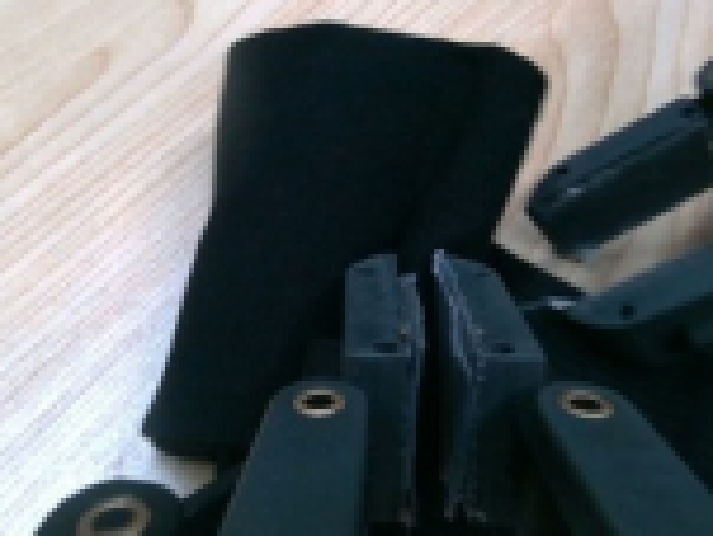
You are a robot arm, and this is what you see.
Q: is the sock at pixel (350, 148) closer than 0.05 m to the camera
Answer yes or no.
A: no
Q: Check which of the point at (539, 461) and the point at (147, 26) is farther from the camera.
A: the point at (147, 26)
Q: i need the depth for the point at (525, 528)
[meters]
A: 0.070 m
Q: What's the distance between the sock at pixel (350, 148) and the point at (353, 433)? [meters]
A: 0.048 m
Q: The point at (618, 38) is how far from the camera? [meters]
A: 0.206 m
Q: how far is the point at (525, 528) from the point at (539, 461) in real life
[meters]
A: 0.010 m
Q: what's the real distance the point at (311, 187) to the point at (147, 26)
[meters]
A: 0.123 m
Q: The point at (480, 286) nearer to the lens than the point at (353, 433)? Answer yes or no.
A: no
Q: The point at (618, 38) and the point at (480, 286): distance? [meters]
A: 0.160 m
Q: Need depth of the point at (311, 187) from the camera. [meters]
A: 0.094 m
